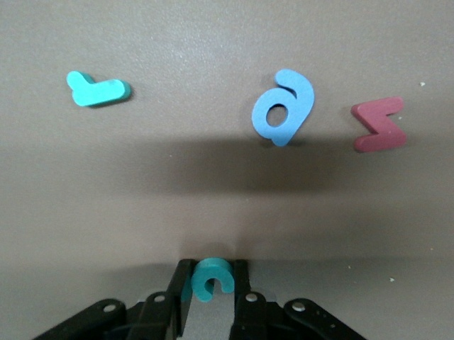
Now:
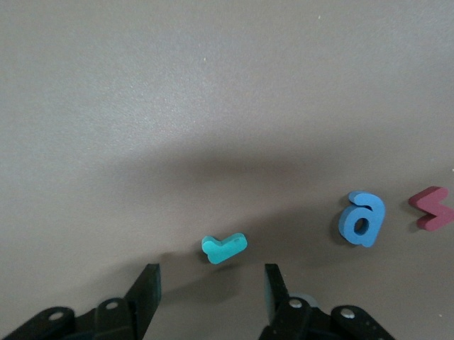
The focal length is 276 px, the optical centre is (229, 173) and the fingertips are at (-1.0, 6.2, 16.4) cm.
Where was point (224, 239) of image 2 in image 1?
[99, 80]
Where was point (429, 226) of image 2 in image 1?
[365, 144]
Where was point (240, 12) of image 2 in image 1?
out of view
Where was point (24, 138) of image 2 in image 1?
out of view
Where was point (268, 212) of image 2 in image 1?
[163, 64]
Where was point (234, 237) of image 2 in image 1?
[110, 79]
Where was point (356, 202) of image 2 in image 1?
[278, 80]
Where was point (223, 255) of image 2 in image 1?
[93, 96]
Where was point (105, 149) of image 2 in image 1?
out of view
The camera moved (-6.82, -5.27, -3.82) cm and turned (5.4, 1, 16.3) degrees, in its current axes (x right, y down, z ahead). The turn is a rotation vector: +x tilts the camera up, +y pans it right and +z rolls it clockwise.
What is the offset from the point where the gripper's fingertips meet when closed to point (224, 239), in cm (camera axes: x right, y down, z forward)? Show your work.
Match in image 1: (99, 80)
Lens distortion: small
With the camera's turn undone = (99, 80) rotated by (-5.4, -1, -16.3) degrees = (79, 147)
Parallax in x = 79 − 224 = -145 px
Pixels from centre = 79 − 229 = -150 px
Depth = (focal length × move right − pixels from centre × move ahead) ÷ parallax = (276 × (-6.82) − (-150) × (-3.82)) ÷ (-145) = (-1882.32 − 573) ÷ (-145) = -2455.32 ÷ (-145) = 16.9 cm
Right of the camera = (x − centre x) × depth ÷ focal length = (224 − 229) × 16.9 ÷ 276 = -0.3 cm
Down from the camera = (y − centre y) × depth ÷ focal length = (239 − 173) × 16.9 ÷ 276 = 4.0 cm
Offset = (right, down, depth) − fingertips = (-0.3, 4.0, 16.9) − (-1.0, 6.2, 16.4) = (0.7, -2.2, 0.5) cm
Between the fingers? no
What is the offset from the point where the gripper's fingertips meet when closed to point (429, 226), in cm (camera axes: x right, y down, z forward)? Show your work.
Match in image 1: (365, 144)
Lens distortion: small
With the camera's turn undone = (365, 144) rotated by (-5.4, -1, -16.3) degrees = (348, 134)
Parallax in y = 134 − 226 = -92 px
Pixels from centre = 134 − 173 = -39 px
Depth = (focal length × move down − pixels from centre × move ahead) ÷ parallax = (276 × (-5.27) − (-39) × (-3.82)) ÷ (-92) = (-1454.52 − 148.98) ÷ (-92) = -1603.5 ÷ (-92) = 17.4 cm
Right of the camera ≈ 12.8 cm
Down from the camera ≈ 3.4 cm
Offset = (right, down, depth) − fingertips = (12.8, 3.4, 17.4) − (-1.0, 6.2, 16.4) = (13.8, -2.8, 1.0) cm
Between the fingers? no
